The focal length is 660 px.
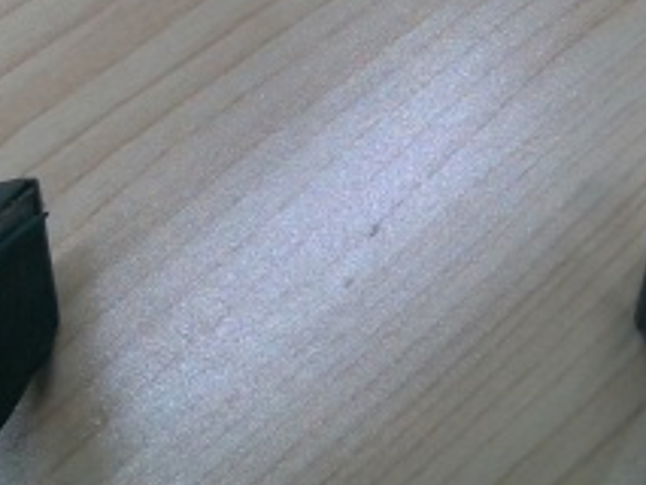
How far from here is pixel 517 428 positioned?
9.5cm

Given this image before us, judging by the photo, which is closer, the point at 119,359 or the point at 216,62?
the point at 119,359

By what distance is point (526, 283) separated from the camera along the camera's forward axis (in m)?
0.104

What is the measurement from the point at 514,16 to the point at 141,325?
87mm

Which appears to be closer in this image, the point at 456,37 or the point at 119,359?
the point at 119,359

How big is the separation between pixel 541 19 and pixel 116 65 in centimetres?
7.9

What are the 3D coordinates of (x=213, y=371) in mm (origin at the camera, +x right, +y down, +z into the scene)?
(-16, 19, 96)

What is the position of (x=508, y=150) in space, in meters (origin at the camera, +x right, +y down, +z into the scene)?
(0.031, -0.016, 0.113)

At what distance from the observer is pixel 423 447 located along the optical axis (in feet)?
0.308

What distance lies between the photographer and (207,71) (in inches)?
4.56

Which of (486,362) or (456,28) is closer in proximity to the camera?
(486,362)

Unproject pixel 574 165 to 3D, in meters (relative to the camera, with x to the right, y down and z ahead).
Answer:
(0.043, -0.013, 0.112)

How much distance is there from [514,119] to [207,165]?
0.053 meters

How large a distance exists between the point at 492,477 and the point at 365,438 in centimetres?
1.8

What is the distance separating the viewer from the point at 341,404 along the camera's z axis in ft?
0.314

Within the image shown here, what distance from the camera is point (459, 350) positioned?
3.91 inches

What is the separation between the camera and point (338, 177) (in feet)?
0.358

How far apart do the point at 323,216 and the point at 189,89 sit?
0.110 ft

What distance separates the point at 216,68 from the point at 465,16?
0.048 meters

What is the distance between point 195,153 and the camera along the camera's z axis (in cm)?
11.0

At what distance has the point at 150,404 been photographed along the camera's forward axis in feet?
0.309
